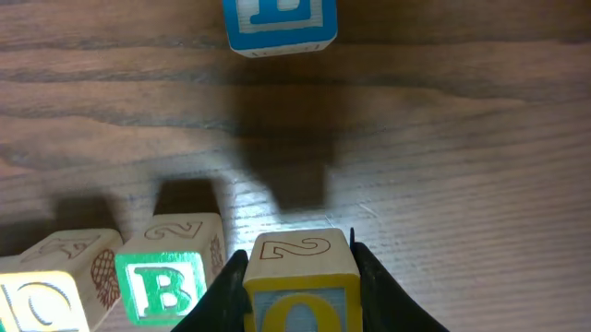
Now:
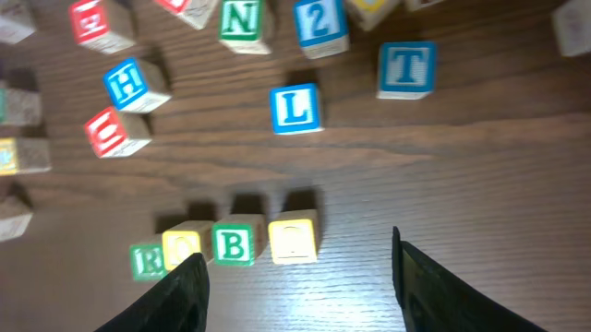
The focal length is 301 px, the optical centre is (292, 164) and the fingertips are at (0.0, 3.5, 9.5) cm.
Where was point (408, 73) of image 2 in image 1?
out of view
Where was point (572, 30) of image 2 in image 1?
out of view
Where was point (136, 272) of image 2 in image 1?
out of view
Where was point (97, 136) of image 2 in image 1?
out of view
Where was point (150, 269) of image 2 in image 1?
out of view
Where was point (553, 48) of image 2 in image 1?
out of view
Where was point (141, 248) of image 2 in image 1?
out of view
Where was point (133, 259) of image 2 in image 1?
out of view
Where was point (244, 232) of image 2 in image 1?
[186, 266]
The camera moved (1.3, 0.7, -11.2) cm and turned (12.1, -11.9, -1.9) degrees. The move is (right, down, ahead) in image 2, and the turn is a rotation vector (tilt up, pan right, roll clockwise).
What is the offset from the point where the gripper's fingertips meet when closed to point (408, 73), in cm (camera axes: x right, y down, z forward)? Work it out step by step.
Match in image 1: out of view, so can't triangulate
Depth by eye: about 18.0 cm
Right of the camera = (x - centre x) * depth / focal length = (408 - 292) * 18.0 / 301 = 6.9 cm
Down from the camera = (y - centre y) * depth / focal length = (73 - 164) * 18.0 / 301 = -5.4 cm
Offset = (right, down, depth) - fingertips = (6.9, -5.4, 18.0) - (0.0, 3.5, 9.5) = (6.9, -8.9, 8.5) cm
Between the fingers? no
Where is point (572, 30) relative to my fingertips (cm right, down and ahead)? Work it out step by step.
Match in image 1: out of view, so can't triangulate
Depth by eye: about 17.6 cm
Right of the camera = (x - centre x) * depth / focal length = (572 - 292) * 17.6 / 301 = 16.4 cm
Down from the camera = (y - centre y) * depth / focal length = (30 - 164) * 17.6 / 301 = -7.8 cm
Offset = (right, down, depth) - fingertips = (16.4, -7.8, 17.6) - (0.0, 3.5, 9.5) = (16.4, -11.3, 8.1) cm
Between the fingers? no
